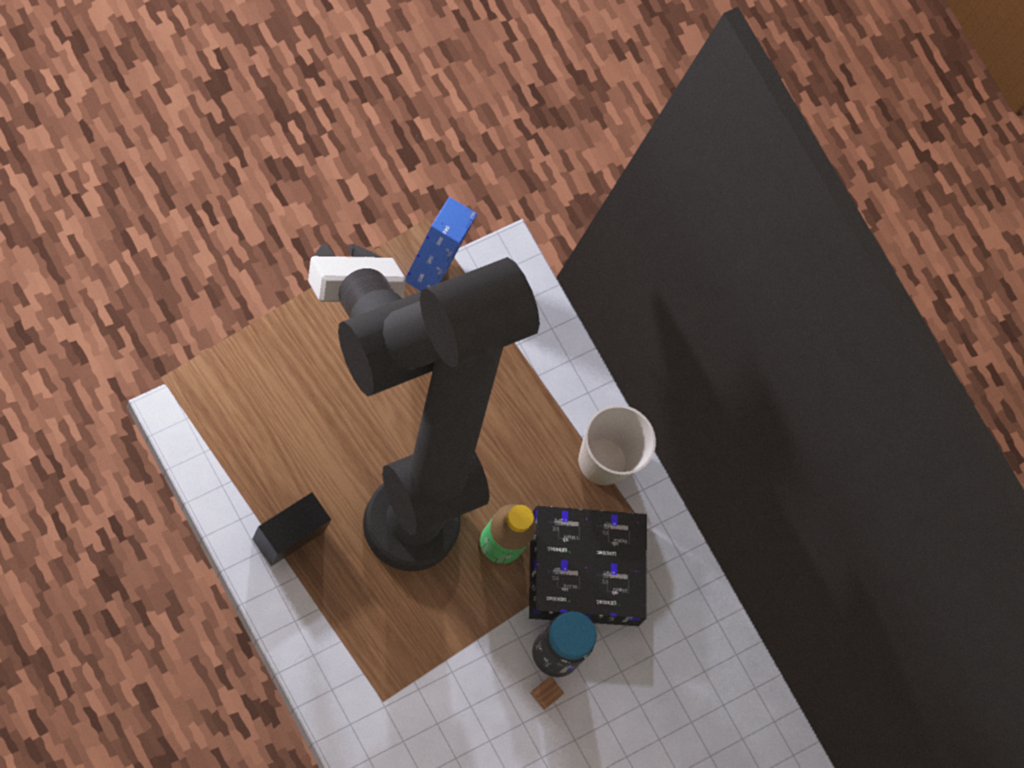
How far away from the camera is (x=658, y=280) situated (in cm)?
408.2

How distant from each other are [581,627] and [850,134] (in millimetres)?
1439

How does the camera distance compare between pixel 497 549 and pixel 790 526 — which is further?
pixel 790 526

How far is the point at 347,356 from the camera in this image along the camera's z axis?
11.176ft

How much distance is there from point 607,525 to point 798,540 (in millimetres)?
356

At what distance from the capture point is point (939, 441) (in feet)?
11.67

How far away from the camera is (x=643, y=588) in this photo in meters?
3.78

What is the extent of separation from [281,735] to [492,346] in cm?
131.6

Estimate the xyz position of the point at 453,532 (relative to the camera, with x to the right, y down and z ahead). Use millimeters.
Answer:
(-71, 179, 3754)

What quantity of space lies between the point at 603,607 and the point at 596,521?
10.8 cm

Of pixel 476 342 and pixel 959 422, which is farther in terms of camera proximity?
pixel 959 422

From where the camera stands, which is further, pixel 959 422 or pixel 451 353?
pixel 959 422

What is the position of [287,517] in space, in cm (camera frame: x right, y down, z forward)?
(-26.6, 15.8, 369.4)

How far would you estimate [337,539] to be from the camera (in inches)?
147.97

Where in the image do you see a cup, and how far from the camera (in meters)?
[616, 444], 3.866 meters

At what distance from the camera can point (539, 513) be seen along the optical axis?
3779 millimetres

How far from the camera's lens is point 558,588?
375.5 cm

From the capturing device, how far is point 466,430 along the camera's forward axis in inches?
134.62
